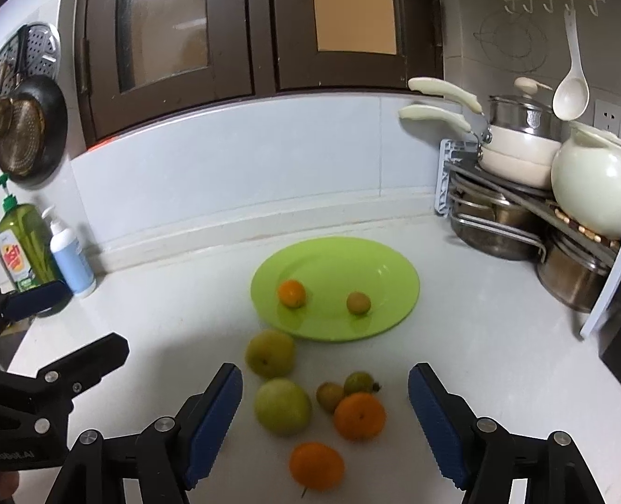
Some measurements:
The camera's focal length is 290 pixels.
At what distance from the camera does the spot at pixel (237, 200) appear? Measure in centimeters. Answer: Maybe 51.3 cm.
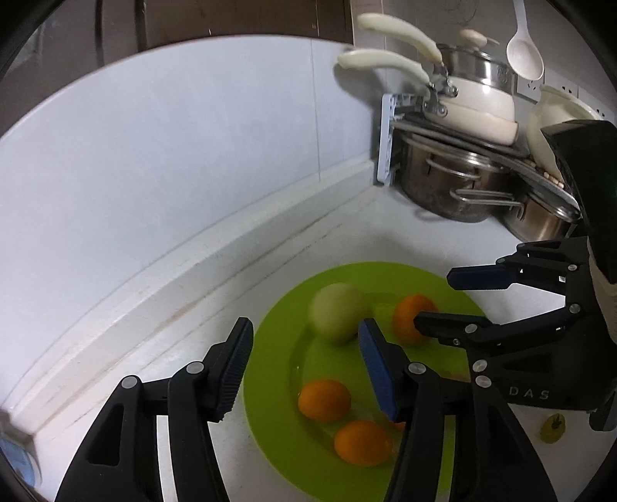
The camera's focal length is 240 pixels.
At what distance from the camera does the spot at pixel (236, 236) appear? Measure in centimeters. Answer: Maybe 24.7 cm.
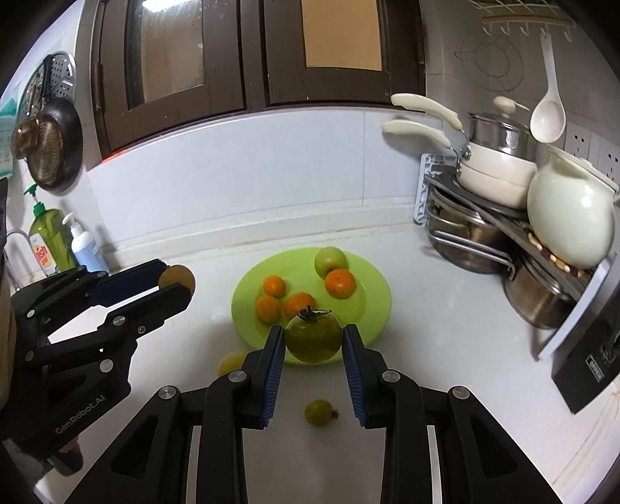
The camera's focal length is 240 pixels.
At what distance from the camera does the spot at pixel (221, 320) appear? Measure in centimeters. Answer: Maybe 32.2 cm.
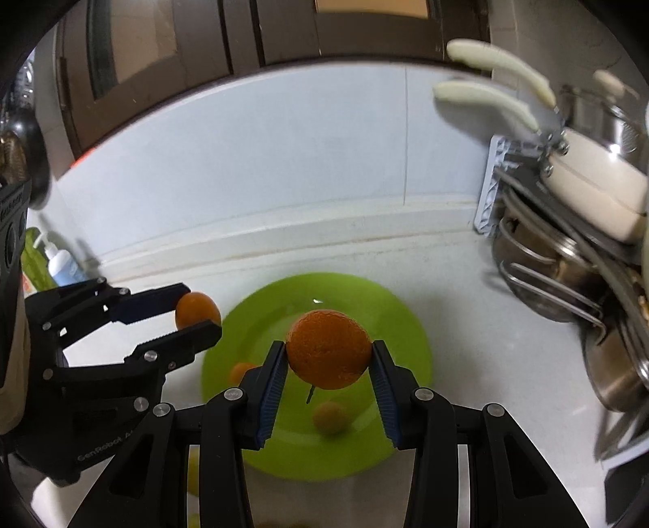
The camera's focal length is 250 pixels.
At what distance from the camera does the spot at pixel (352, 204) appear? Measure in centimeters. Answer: Maybe 34.2 cm.
